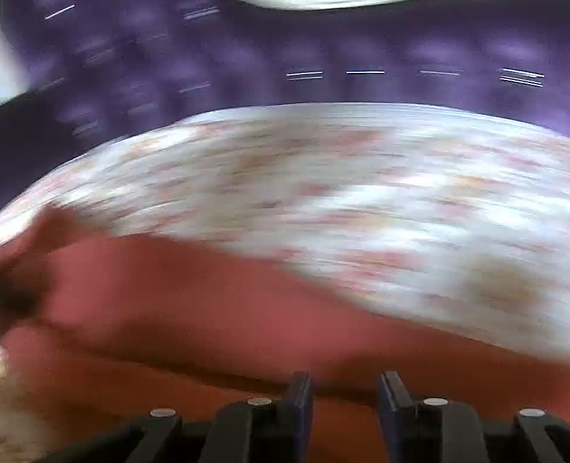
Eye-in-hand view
For this image, determine the depth of the point at 450,45. Round it. 46 centimeters
For the point at 543,14 and the point at 52,175, which is farther from the camera? The point at 52,175
Looking at this photo, would you say the point at 299,174 is nearer to the camera than the point at 509,258? No
How far does the camera sit from the point at 255,221? Round it. 42 centimeters
